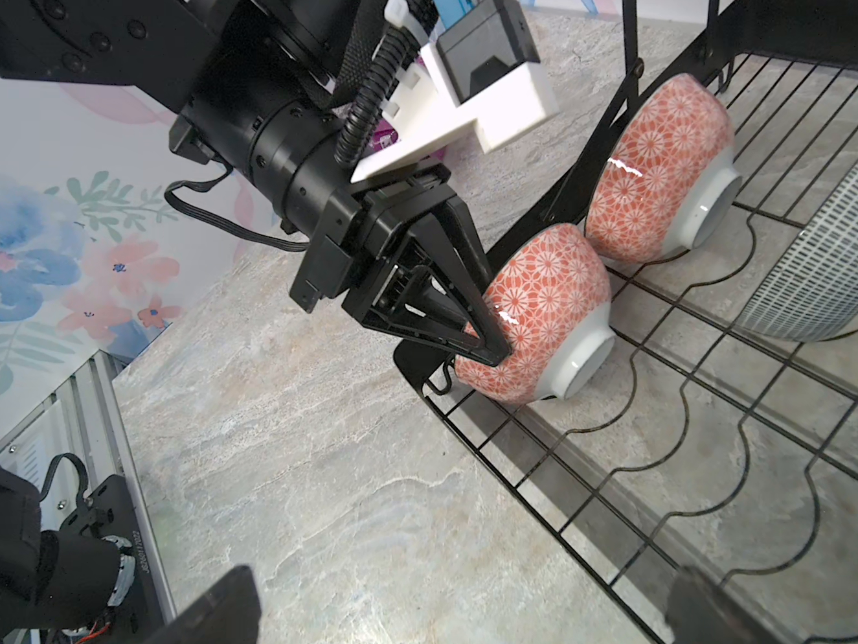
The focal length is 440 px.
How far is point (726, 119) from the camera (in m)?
0.26
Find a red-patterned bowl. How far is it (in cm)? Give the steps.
Pixel: (549, 295)
Edge pixels: (496, 399), (594, 252)
Size in pixels = sqrt((594 - 496)**2 + (399 - 252)**2) = 177 px
True size ~ 9.7 cm
Distance = focal length * true size / size in pixels = 440 * 9.7 / 177 = 24.1 cm
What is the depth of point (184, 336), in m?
0.52
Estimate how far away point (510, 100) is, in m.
0.17
